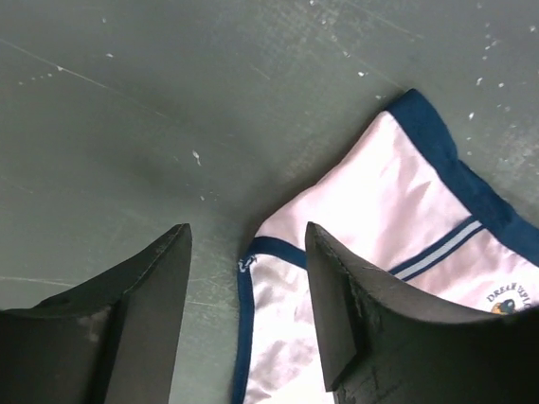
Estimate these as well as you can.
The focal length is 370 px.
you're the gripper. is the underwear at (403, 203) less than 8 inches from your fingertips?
yep
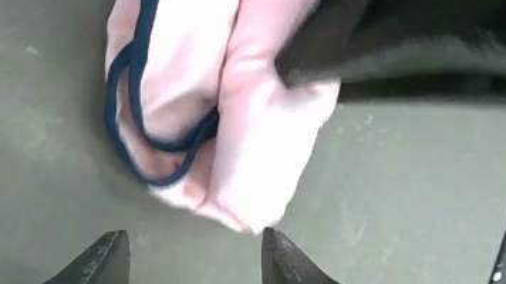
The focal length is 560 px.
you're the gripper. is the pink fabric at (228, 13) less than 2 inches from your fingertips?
nope
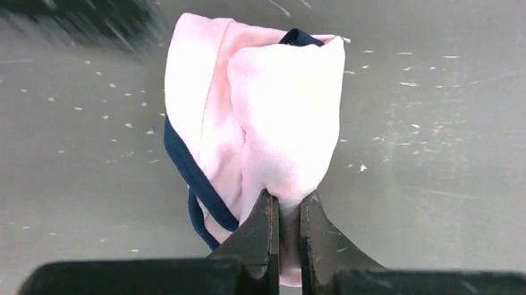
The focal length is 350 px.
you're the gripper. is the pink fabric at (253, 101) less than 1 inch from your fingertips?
nope
